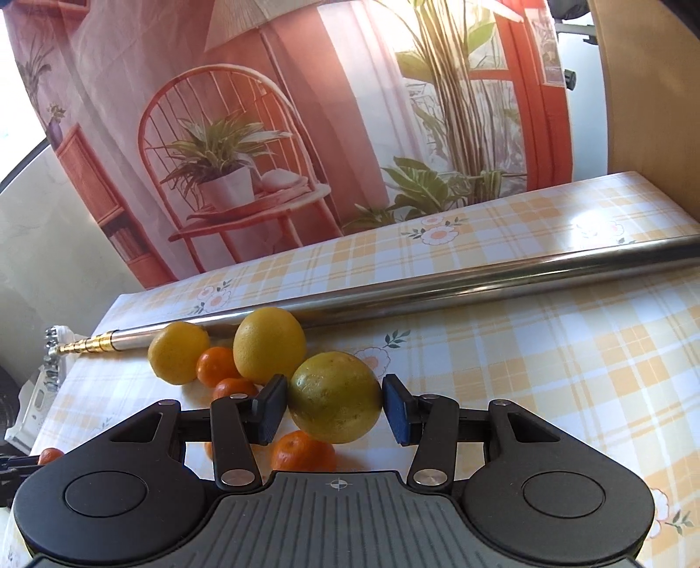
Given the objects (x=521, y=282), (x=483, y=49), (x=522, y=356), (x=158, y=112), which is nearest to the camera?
(x=522, y=356)

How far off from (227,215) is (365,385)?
27.26 inches

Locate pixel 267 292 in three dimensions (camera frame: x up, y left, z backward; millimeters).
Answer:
(15, 75, -352)

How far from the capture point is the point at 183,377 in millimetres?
268

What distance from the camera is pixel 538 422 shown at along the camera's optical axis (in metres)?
0.072

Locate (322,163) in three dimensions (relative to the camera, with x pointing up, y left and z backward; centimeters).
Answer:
(27.9, 2.7, -59.9)

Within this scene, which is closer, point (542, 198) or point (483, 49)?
point (542, 198)

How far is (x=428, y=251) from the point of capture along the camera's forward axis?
1.009 ft

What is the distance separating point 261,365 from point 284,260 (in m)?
0.200

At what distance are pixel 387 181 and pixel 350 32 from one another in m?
0.301

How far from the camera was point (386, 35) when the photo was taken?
393 millimetres

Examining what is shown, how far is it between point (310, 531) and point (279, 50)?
2.059 ft

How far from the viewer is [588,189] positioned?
11.39 inches

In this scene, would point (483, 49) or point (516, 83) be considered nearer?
point (483, 49)

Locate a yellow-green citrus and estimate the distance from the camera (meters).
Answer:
(334,398), 0.125 meters

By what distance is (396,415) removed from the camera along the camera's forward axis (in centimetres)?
10.8

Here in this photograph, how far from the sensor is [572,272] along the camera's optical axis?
19.4 cm

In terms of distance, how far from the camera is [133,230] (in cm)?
78.7
